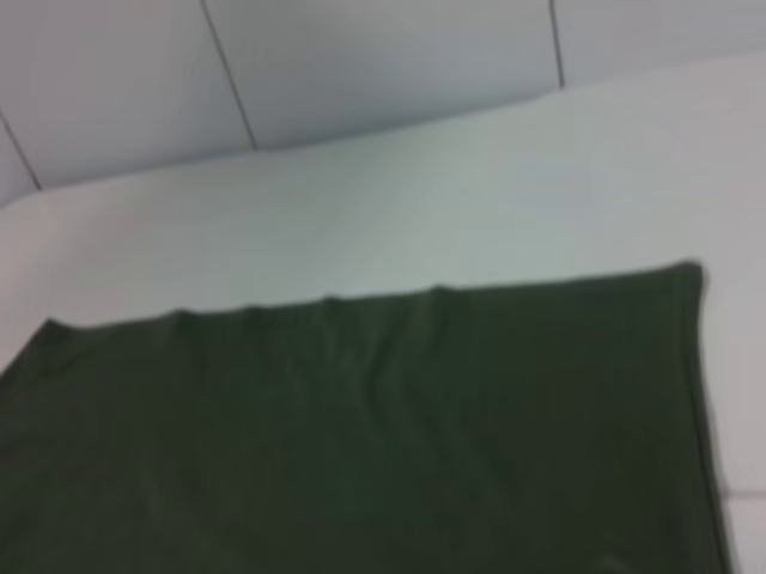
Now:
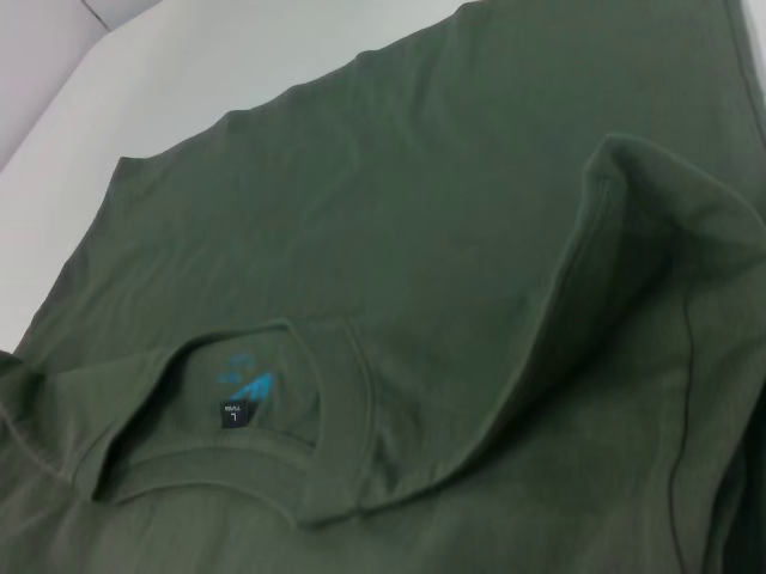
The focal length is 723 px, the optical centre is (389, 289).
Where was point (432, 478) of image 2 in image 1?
out of view
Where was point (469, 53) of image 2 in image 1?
[437, 335]
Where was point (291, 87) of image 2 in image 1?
[249, 306]
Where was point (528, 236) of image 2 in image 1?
out of view
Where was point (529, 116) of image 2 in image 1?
[491, 426]
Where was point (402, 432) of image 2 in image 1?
out of view
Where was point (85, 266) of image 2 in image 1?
out of view
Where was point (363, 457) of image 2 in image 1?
out of view
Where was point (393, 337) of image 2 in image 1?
out of view
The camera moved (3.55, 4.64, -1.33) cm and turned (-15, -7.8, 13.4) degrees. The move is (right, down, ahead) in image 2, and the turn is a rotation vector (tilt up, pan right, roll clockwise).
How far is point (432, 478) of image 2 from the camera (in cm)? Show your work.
In image 1: out of view, so can't triangulate
Depth by eye ≈ 27.9 cm
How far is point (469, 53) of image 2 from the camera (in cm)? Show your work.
In image 1: (437, 335)
Lens distortion: small
Without the rotation = (437, 335) rotated by (15, 7.8, -13.4) degrees = (526, 119)
Parallax in y = 119 - 53 = 66 px
Pixels from centre = 119 - 289 = -170 px
Depth = (focal length · move down - pixels from centre · move ahead) / parallax = (723 · 4.64 - (-170) · (-1.33)) / 66 = (3354.72 - 226.1) / 66 = 3128.62 / 66 = 47.4 cm
